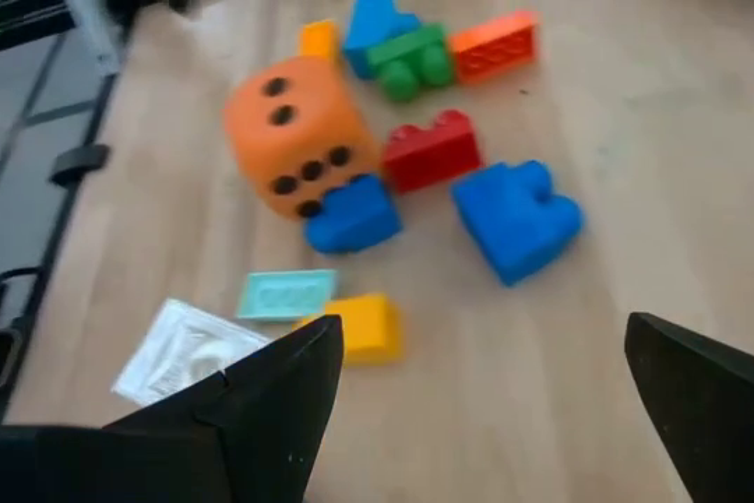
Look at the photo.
Q: Suppose the larger blue block located at 379,23 stays put and the small blue block located at 522,221 gets nudged away from it. Seen from the camera, does the small blue block located at 522,221 slide right or left? Return JSON.
A: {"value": "right"}
Q: Camera's view: is leftward or rightward the way to push the orange die located at 305,147 so it ends up touching the red block located at 432,154? Return JSON.
A: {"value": "rightward"}
Q: Imagine a barrier running down the right edge of the frame. Which would be nearer to it sideways, the orange die located at 305,147 or the red block located at 432,154? Return JSON.
A: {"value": "the red block"}
Q: A scan reads the image's pixels row by row starting from the top. Which does it reach first, the small yellow block located at 320,44 or the red block located at 432,154? Return JSON.
A: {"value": "the small yellow block"}
Q: A person stands across from the camera looking straight at it. To that person, is the small blue block located at 522,221 on the right or left side of the larger blue block located at 379,23? Return JSON.
A: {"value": "left"}
